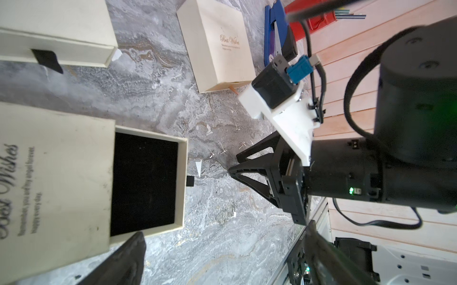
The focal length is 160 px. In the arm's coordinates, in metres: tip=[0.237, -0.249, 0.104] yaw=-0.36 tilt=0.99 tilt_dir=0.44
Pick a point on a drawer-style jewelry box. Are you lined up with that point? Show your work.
Drawer-style jewelry box: pixel (49, 184)
Going straight down, the gripper lands at: (169, 217)
Gap right in the picture ≈ -0.075 m
Gap up in the picture ≈ 0.029 m
Picture right, in the arm's axes = (cos(yaw), sin(yaw)) = (cos(-0.36), sin(-0.36)) = (0.936, -0.352)
Picture up, in the arm's axes = (-sin(yaw), cos(yaw)) = (0.352, 0.936)
Move = gap right * picture right + gap up * picture up = -0.075 * (0.936, -0.352) + 0.029 * (0.352, 0.936) = (-0.060, 0.054) m
Goal = tip + move = (0.237, -0.249) + (-0.060, 0.054) = (0.177, -0.195) m
Length of the move = sqrt((-0.060)^2 + 0.054^2) = 0.081 m
Lined up (within 0.02 m)? 0.081 >= 0.02, so no
